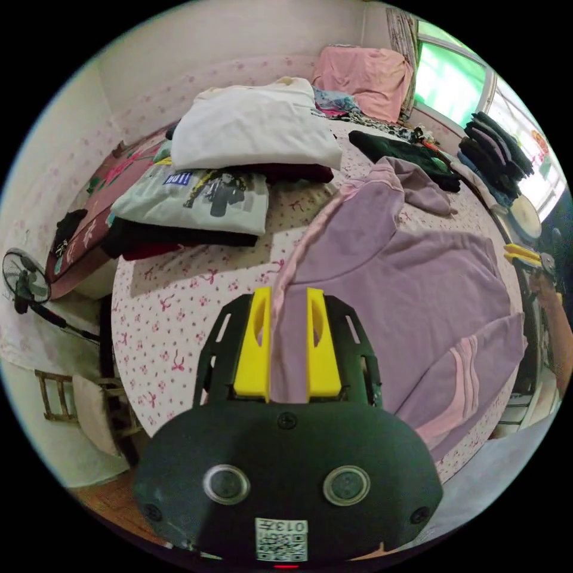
Can you tell how far point (400, 304) is from the camera in cm? Just the number.
22.8
Compare the depth of point (219, 301) and point (275, 391); which is closer to the camera?
point (275, 391)
how far away is point (187, 354) from the camera in this shot
(Unit: cm) Just the number.
20.8
